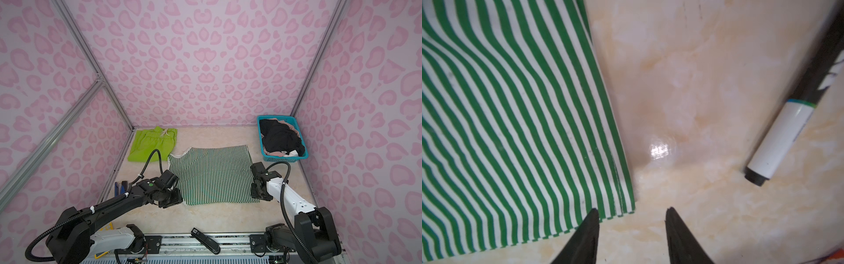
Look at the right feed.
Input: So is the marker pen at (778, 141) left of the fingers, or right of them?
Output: right
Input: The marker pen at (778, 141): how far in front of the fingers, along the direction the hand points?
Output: 1.3 in
